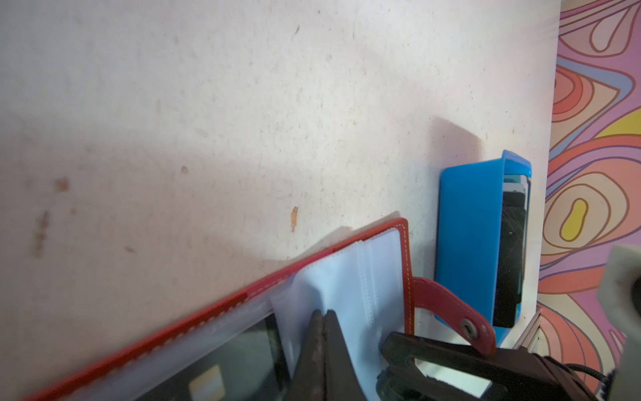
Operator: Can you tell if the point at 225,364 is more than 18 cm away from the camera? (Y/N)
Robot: N.
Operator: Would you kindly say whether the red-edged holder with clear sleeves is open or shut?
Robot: Open
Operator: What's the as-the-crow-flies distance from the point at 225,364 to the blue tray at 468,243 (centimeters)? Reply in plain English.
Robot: The segment joining the point at 225,364 and the blue tray at 468,243 has a length of 15.6 cm.
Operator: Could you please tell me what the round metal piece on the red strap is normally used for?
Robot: Fastening the strap
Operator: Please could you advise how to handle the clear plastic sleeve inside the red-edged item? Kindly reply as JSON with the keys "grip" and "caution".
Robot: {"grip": "pinch gently at the free edge", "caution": "avoid tearing or creasing the thin plastic"}
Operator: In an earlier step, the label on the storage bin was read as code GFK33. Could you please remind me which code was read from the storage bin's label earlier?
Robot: The code read from the storage bin's label was GFK33.
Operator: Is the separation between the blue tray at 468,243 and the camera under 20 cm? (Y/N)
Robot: Y.
